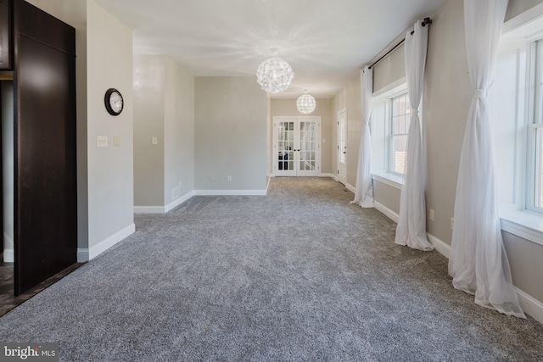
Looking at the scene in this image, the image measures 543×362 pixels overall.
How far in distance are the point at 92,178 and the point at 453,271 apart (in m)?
3.41

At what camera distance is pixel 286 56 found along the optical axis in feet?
16.7

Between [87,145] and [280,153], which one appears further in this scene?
[280,153]

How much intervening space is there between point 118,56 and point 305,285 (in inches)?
127

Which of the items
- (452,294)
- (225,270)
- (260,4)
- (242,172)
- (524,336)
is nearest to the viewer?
(524,336)

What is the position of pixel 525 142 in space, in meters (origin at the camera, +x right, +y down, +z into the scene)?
(1.96, -0.30, 2.37)

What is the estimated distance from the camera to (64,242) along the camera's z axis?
2811 millimetres

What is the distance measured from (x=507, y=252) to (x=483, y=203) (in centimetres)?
38

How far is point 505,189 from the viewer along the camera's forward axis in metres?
2.45

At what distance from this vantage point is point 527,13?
79.7 inches

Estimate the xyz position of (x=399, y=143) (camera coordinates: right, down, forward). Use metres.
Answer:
(2.16, -0.63, 5.18)

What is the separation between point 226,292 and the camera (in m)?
2.30

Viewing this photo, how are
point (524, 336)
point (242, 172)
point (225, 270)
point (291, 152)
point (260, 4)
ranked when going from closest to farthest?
point (524, 336), point (225, 270), point (260, 4), point (242, 172), point (291, 152)

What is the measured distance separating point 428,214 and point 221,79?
503 centimetres

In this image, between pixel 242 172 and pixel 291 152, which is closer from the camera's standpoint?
pixel 242 172

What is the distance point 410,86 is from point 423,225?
1.63 meters

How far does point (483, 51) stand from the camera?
2.28 meters

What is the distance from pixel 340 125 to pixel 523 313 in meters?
7.57

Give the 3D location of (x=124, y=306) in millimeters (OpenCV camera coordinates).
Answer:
(-1002, 855, 2090)

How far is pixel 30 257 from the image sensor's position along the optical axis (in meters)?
2.39

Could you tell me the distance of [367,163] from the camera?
18.6 ft

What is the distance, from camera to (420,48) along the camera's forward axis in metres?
3.47

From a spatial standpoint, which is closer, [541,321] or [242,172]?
[541,321]
